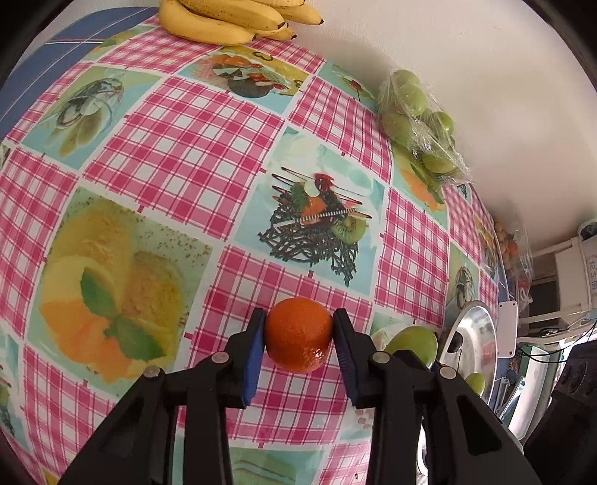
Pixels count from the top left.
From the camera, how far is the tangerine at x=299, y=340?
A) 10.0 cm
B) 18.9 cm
A
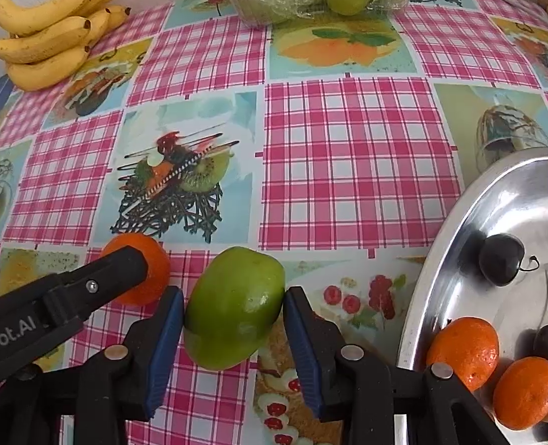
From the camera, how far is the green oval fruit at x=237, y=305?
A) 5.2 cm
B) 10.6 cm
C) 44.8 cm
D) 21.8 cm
B
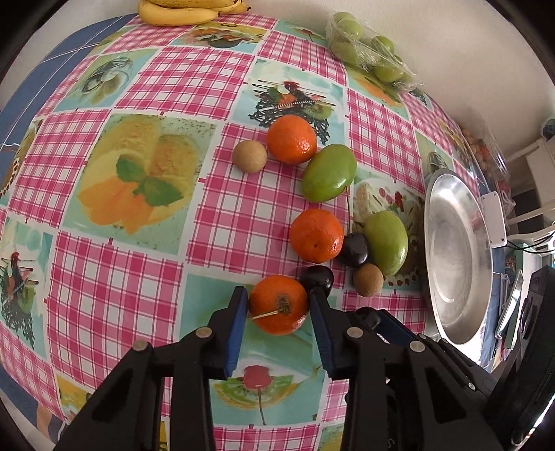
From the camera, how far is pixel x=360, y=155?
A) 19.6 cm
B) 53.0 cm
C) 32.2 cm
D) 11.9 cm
A
